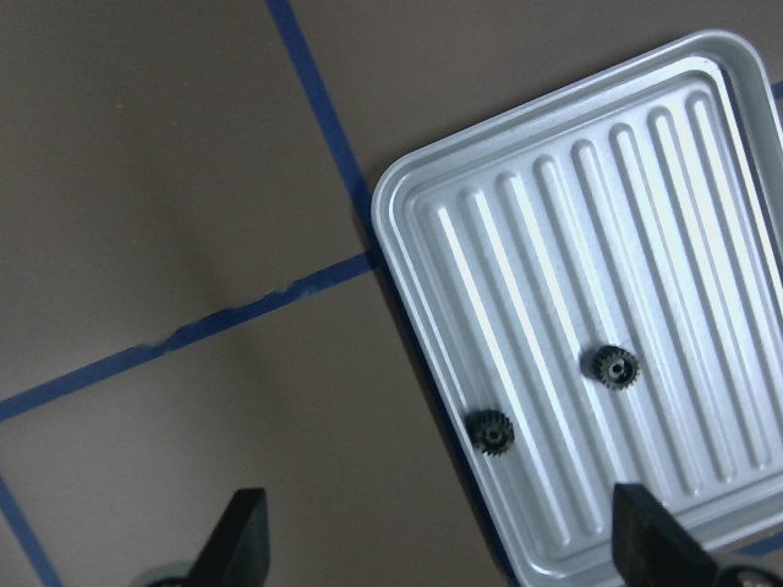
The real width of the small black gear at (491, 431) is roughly 2.2 cm.
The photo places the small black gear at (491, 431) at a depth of 30.1 cm.
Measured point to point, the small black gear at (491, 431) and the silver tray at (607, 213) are 12.8 cm apart.
